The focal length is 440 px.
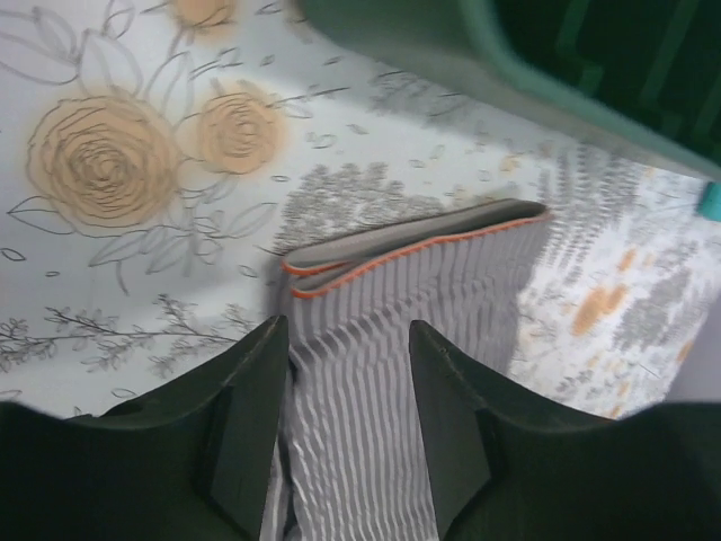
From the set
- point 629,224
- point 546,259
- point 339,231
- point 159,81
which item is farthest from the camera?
point 629,224

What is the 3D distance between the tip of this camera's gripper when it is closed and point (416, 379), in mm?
30

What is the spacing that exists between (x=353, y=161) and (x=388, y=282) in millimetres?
54

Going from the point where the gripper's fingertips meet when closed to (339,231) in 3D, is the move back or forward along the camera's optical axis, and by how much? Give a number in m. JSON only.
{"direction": "forward", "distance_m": 0.037}

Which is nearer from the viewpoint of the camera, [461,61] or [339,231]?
[461,61]

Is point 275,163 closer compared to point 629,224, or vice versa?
point 275,163

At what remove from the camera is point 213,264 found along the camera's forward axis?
16.0cm

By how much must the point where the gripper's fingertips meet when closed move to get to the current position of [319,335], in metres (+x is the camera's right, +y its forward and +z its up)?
(-0.012, 0.038, -0.008)

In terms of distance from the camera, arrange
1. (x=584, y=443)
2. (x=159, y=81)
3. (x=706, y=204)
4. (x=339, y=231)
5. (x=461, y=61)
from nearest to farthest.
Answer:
(x=584, y=443)
(x=461, y=61)
(x=159, y=81)
(x=339, y=231)
(x=706, y=204)

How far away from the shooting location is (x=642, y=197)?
1.117 feet

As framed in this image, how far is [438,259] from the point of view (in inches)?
8.22

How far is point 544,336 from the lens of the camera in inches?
13.30

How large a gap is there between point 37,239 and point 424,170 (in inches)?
5.84

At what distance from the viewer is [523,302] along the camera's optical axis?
0.30 meters

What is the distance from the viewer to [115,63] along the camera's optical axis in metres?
0.12

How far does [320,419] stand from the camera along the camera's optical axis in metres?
0.21

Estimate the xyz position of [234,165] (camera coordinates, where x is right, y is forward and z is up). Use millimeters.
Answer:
(-40, 150, 37)

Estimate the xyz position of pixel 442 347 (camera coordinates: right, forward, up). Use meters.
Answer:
(0.023, 0.113, -0.019)

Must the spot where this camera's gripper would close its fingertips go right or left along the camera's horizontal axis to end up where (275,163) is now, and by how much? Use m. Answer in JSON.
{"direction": "left", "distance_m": 0.026}

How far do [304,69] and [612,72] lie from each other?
0.373ft

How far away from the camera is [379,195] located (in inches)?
7.50

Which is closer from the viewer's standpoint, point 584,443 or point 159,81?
point 584,443

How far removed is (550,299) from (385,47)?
249 millimetres

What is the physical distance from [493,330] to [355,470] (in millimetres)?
114

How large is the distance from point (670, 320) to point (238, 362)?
0.58 meters

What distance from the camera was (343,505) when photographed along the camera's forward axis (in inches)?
9.90

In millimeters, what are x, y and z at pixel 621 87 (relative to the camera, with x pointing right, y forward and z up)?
(99, 160, 69)
